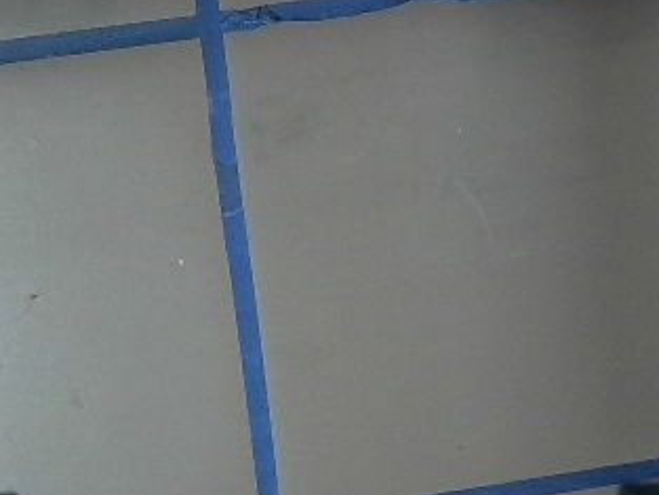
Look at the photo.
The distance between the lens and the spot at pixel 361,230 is 45.0 centimetres.
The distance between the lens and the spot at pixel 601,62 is 44.8 centimetres.
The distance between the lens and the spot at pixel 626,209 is 46.8 centimetres.
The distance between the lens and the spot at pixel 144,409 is 45.5 centimetres.
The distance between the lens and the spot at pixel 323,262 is 45.1 centimetres.
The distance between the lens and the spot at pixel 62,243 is 42.9 centimetres.
